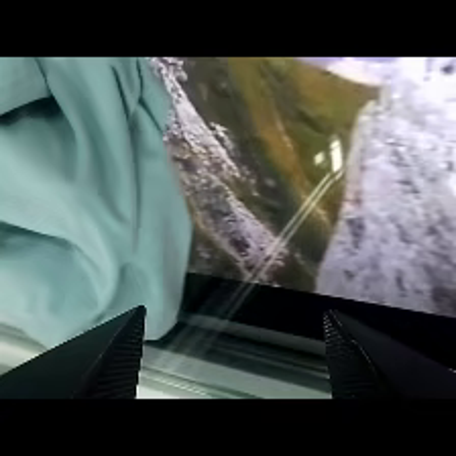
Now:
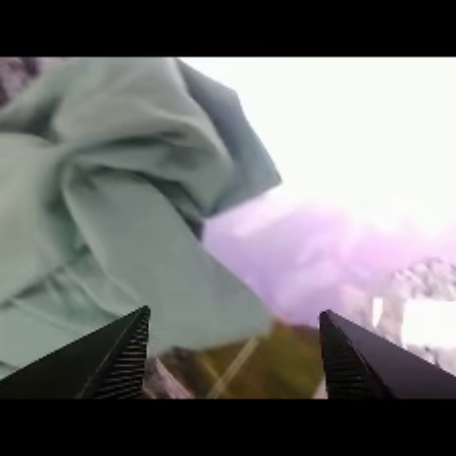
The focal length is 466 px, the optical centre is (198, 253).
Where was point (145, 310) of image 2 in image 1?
on the gripper
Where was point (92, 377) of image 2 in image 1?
on the gripper
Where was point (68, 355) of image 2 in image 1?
on the gripper
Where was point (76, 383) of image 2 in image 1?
on the gripper
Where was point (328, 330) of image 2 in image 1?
on the gripper
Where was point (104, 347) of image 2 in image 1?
on the gripper
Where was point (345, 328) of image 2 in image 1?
on the gripper
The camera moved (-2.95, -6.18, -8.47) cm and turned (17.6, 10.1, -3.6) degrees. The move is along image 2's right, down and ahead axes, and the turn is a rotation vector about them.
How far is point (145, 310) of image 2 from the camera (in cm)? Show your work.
Match in image 1: it moves with the camera, so can't triangulate
Estimated depth ≈ 16.4 cm
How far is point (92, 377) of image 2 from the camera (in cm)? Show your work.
Match in image 1: it moves with the camera, so can't triangulate
Estimated depth ≈ 11.8 cm
